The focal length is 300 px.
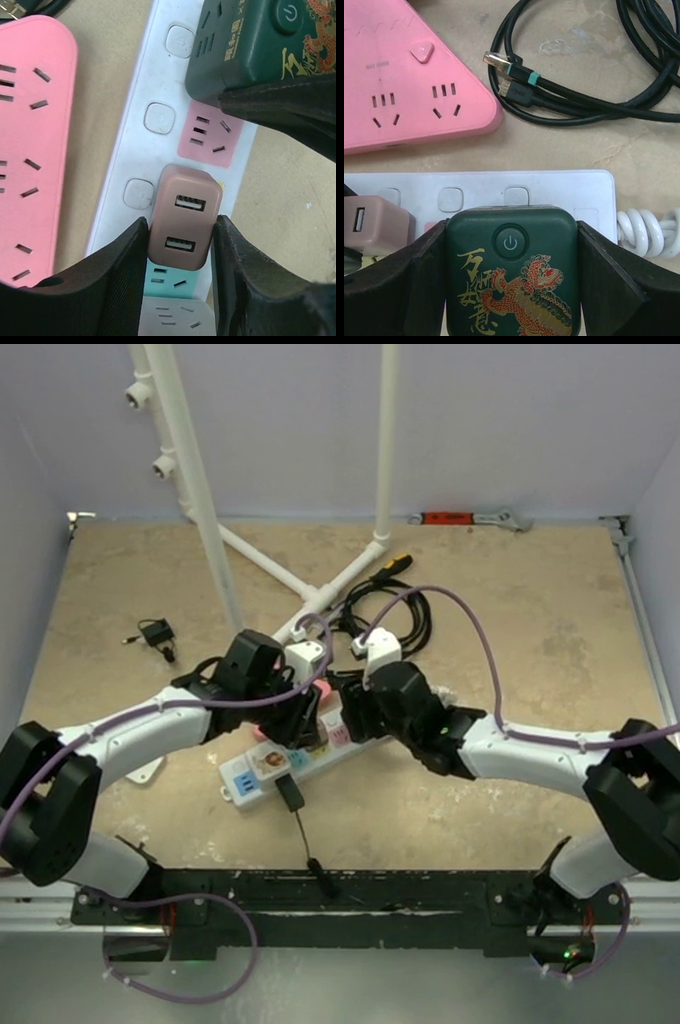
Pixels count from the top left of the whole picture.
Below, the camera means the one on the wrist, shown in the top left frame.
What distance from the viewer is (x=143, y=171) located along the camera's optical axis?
6.41 inches

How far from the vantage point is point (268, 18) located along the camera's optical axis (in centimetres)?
10.3

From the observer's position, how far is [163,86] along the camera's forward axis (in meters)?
0.159

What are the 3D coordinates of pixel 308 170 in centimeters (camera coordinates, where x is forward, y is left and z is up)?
(22.5, -11.1, -0.2)

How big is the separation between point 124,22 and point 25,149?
0.092 m

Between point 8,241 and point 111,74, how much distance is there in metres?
0.104

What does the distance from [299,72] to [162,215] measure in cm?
7.7

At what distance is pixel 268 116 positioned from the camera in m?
0.110

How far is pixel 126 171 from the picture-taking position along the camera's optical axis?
0.162 meters

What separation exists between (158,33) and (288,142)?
12.4 cm

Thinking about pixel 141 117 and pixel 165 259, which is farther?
pixel 141 117

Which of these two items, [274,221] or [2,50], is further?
[274,221]

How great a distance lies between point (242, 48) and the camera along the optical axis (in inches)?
4.10

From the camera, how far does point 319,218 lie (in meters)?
0.235

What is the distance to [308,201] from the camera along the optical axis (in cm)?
22.9

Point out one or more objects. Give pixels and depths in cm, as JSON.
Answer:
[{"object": "dark green cube adapter", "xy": [281, 38], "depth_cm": 10.4}, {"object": "pinkish-brown two-port USB plug", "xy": [184, 226], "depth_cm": 12.5}, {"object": "long white power strip", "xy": [159, 91], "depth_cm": 15.9}]

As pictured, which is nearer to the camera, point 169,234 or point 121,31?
point 169,234

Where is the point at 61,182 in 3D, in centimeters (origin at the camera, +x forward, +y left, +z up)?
(15.6, 5.3, -0.7)
